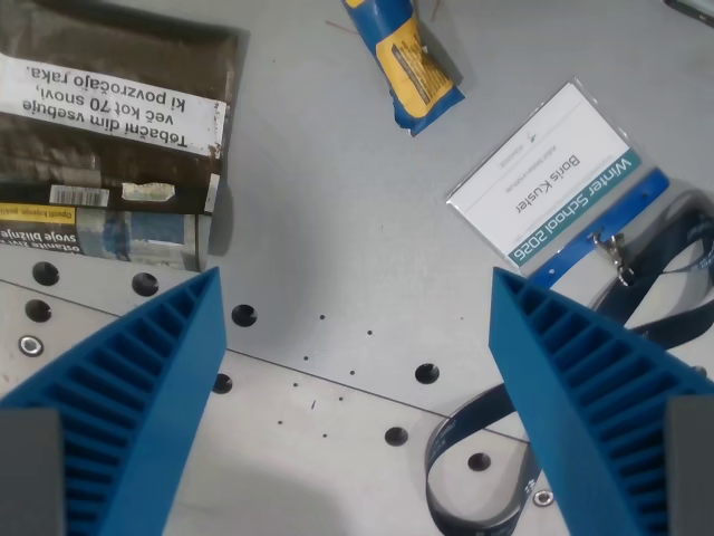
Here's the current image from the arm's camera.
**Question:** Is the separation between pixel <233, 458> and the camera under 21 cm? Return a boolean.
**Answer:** false

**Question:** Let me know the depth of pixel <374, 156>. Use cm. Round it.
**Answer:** about 43 cm

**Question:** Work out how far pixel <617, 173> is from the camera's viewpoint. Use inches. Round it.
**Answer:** about 17 in

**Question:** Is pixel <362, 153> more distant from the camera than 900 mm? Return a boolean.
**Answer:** false

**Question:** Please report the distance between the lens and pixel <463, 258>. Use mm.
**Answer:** about 460 mm

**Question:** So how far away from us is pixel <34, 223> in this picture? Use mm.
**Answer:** about 420 mm

